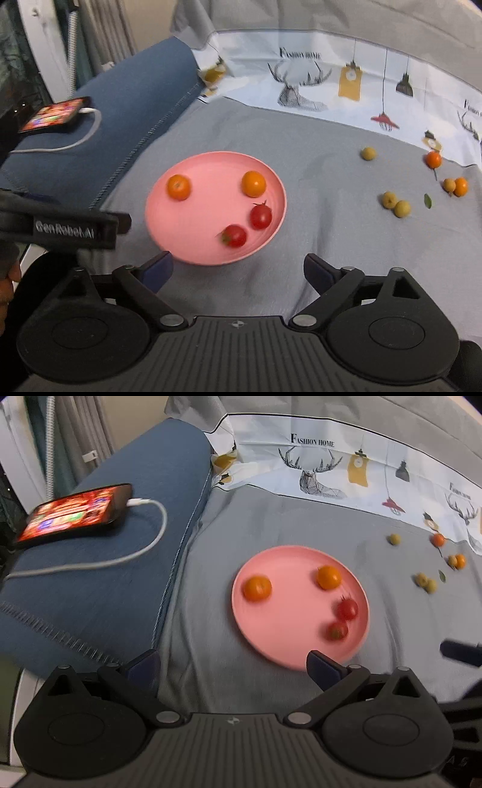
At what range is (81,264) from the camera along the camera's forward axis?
0.267 meters

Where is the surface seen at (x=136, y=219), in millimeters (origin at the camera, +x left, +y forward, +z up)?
(157, 320, -26)

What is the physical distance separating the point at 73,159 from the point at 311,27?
61.5cm

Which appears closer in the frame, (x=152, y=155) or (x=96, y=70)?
(x=152, y=155)

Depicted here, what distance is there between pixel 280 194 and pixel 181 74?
0.397m

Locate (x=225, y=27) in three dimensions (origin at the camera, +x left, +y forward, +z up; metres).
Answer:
(0.038, 0.496, 0.489)

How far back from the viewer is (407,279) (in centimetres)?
7.1

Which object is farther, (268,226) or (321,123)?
(321,123)

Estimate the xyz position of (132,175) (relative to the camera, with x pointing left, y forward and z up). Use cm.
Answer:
(18.5, 35.9, 4.6)

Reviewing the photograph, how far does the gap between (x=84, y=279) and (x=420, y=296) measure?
0.132 metres

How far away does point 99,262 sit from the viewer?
0.269m

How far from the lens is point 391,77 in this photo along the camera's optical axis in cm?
45.1

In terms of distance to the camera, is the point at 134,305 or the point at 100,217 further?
the point at 100,217

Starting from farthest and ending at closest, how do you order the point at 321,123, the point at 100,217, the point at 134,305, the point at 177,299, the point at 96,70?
the point at 96,70
the point at 321,123
the point at 177,299
the point at 100,217
the point at 134,305

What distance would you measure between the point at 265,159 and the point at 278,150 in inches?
1.39

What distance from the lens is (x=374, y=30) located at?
1.252ft

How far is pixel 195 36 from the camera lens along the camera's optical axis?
1.679ft

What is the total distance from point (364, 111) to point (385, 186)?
0.250 metres

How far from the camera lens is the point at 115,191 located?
338 mm

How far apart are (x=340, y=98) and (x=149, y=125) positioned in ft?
1.540

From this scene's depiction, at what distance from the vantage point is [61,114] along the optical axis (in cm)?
25.7

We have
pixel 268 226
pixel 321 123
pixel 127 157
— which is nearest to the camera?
pixel 268 226

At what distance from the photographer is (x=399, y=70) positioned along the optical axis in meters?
0.427
